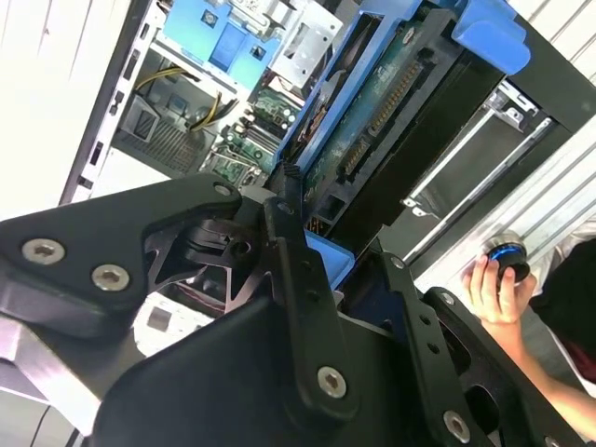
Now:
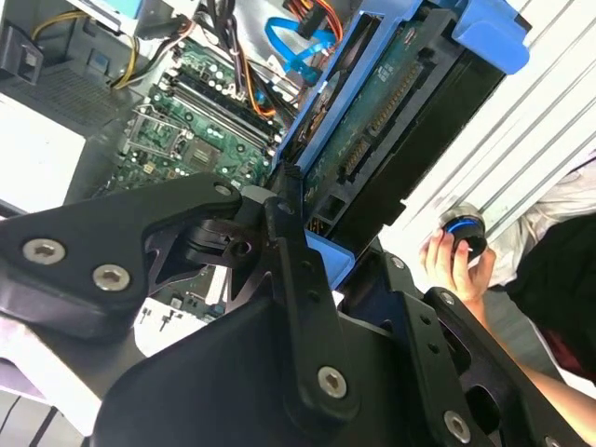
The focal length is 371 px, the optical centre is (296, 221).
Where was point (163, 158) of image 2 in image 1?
hidden
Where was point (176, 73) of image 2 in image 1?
[253, 118]
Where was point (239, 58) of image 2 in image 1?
hidden
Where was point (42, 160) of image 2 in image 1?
hidden
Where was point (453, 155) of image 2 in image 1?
hidden
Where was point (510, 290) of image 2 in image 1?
[535, 304]
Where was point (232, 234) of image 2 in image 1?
on the gripper
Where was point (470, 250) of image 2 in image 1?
[515, 277]
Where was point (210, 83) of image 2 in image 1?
[283, 126]
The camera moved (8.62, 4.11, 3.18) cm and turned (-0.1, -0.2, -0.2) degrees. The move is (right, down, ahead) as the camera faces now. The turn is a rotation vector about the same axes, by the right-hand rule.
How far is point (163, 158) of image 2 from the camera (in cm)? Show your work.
In image 1: hidden, so can't triangulate
Depth by eye ≈ 49.2 cm
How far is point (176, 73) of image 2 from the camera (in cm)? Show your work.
In image 1: (253, 118)
Lens distortion: small
Without the rotation = (253, 118) rotated by (0.1, 0.2, 0.2) degrees = (255, 117)
Disparity in x = 255 − 176 = 79 px
Pixels from centre = 255 − 296 = -41 px
Depth = (focal length × move right − pixels from centre × move ahead) ÷ disparity = (371 × 8.62 − (-41) × 3.18) ÷ 79 = (3198.02 − (-130.38)) ÷ 79 = 3328.4 ÷ 79 = 42.1 cm
